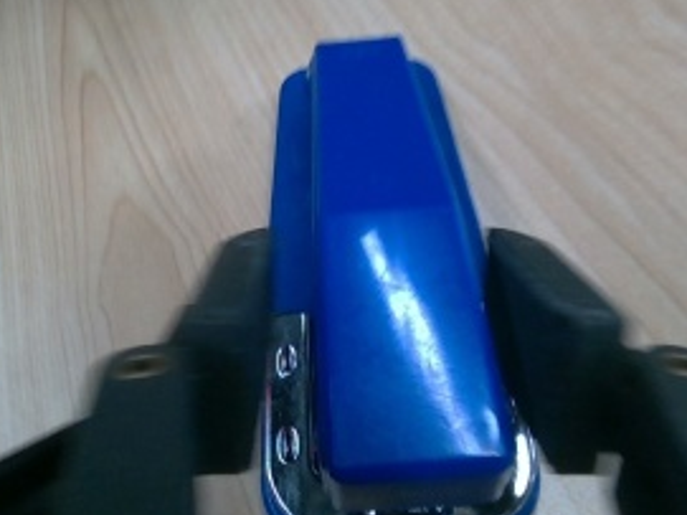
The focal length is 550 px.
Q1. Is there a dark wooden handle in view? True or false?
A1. false

